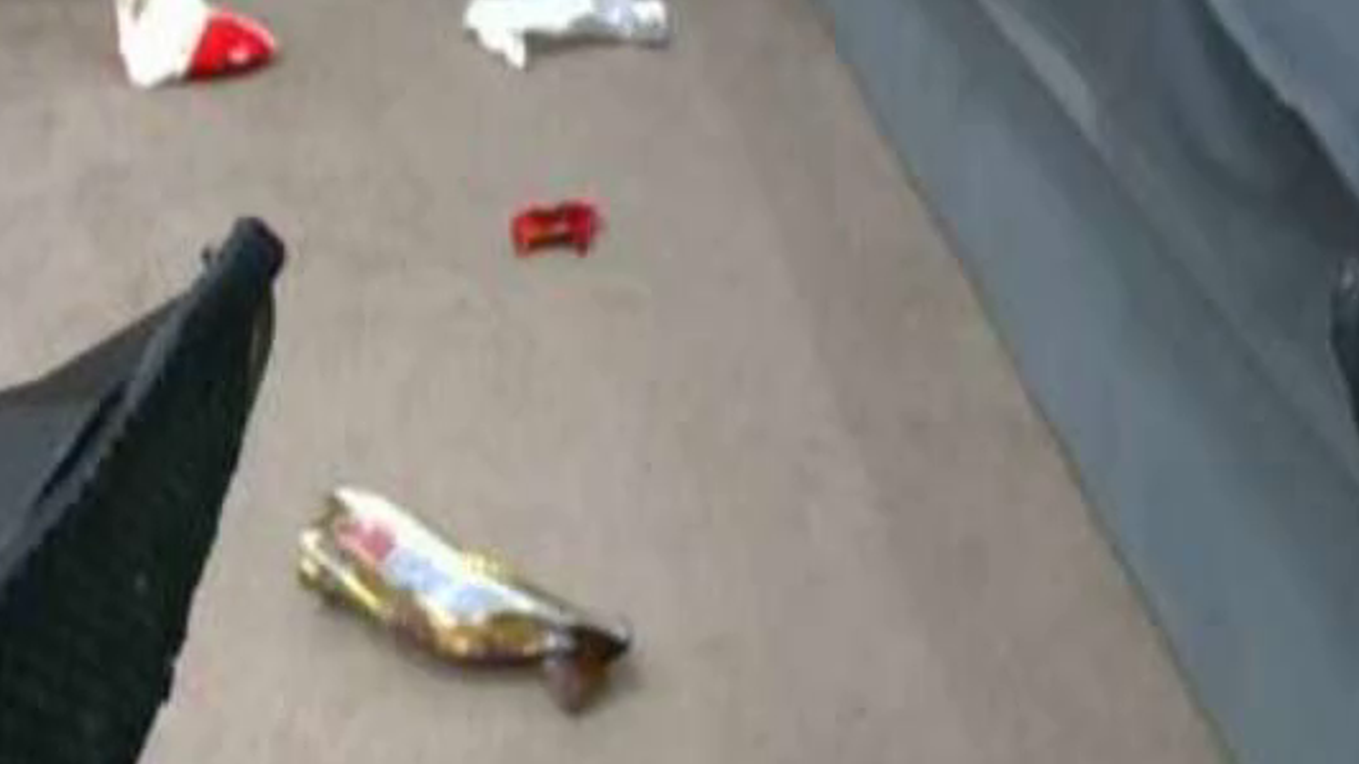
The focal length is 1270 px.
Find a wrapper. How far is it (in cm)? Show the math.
Pixel: (458, 599)
Endpoints: (308, 524), (609, 682)
Span in the image = √((609 − 308)² + (682 − 524)²) = 340 px
Physical span ≈ 18.6 cm
Depth = focal length × physical span / span in the image = 1270 × 18.6 / 340 = 69.5 cm
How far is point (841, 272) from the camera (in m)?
0.982
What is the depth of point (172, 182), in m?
1.032
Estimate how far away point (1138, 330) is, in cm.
69.6
